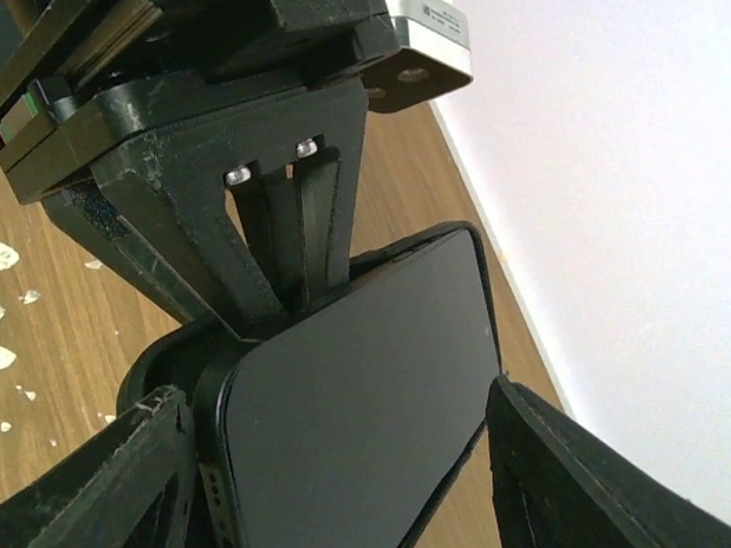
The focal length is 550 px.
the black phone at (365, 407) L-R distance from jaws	right by 0.2 in
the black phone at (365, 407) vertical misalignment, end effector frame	down by 1.0 in
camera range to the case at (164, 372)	4.3 in
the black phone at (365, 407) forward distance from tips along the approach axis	1.1 in
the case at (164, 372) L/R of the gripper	left
